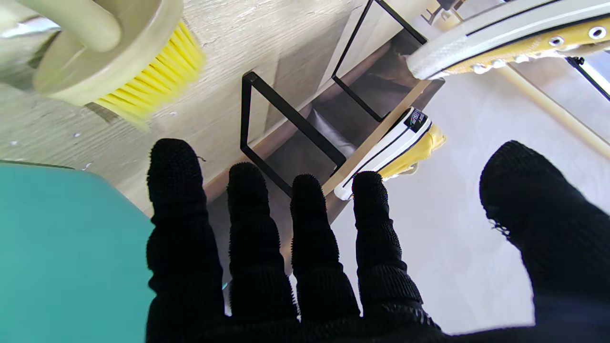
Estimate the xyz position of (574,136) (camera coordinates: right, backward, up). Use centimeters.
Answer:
(82.8, -80.3, 10.3)

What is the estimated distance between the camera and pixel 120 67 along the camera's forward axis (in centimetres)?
13.5

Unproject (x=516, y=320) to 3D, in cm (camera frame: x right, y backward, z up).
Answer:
(38.6, -48.3, -28.6)

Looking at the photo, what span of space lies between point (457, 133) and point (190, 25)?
2.203ft

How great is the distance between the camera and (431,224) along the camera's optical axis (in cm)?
53.6

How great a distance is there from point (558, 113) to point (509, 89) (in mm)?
181

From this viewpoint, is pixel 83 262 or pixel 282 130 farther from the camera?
pixel 282 130

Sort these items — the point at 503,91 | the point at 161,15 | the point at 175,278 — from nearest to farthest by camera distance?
the point at 175,278 → the point at 161,15 → the point at 503,91

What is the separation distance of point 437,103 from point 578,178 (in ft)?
1.507

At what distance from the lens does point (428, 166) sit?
23.70 inches

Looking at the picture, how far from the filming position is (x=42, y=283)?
11.3 cm

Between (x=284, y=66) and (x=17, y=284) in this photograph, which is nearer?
(x=17, y=284)

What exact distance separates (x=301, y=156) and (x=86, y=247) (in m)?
0.427

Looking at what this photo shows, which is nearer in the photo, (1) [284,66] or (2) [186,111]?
(2) [186,111]

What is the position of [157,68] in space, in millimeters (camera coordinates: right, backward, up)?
(-100, -169, 66)

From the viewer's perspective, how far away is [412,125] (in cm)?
31.9

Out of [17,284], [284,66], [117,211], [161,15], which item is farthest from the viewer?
[284,66]

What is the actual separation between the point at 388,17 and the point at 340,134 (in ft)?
0.933

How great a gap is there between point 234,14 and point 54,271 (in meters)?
0.212

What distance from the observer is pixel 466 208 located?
1.880 feet

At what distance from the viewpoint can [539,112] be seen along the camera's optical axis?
0.813 meters

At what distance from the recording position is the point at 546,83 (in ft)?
2.888

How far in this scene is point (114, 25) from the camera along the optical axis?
12.3 centimetres
